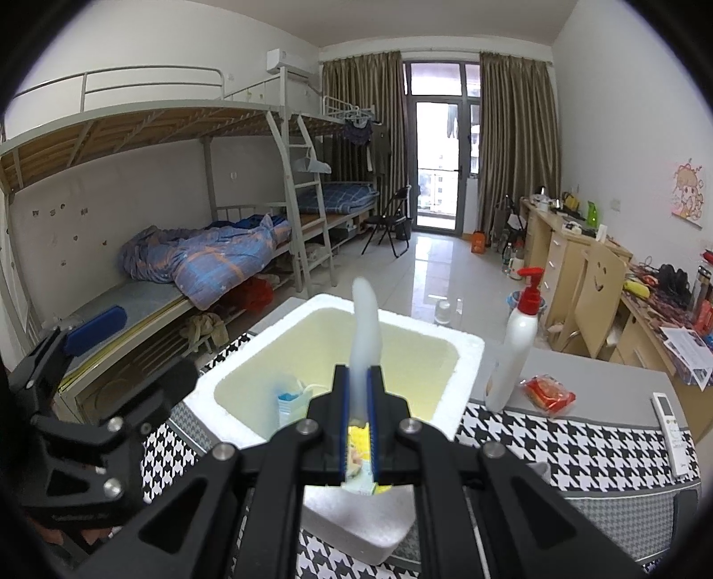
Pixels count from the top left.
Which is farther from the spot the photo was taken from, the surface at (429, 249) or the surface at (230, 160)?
the surface at (429, 249)
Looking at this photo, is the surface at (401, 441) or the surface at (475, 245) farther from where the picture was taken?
the surface at (475, 245)
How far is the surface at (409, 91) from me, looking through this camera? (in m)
about 2.94 m
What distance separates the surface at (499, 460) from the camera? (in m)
about 0.06 m
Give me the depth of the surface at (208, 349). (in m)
about 1.55 m
